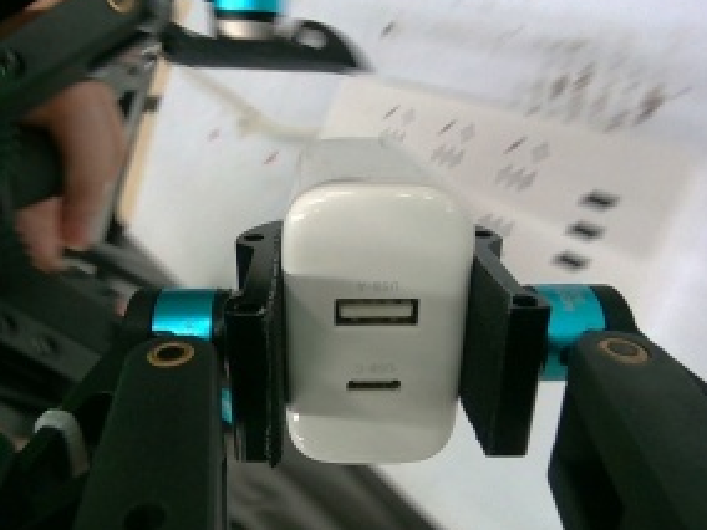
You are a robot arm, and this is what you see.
Q: Depth to the white charger at pixel column 377, row 317, please.
A: Depth: 9.5 cm.
Q: Tell me how far into the scene point column 344, row 98 sits, measured from the camera.
A: 34.5 cm, roughly.
Q: Depth reading at point column 514, row 103?
A: It's about 30.1 cm away.
Q: Along the viewing direction, how far away is point column 628, row 262?
A: Roughly 22.7 cm.
Q: How far off is point column 434, row 70 from whoever took this picture?
A: Around 33.8 cm.
Q: What distance is point column 613, row 399 from the camera at?
A: I'd say 6.6 cm.
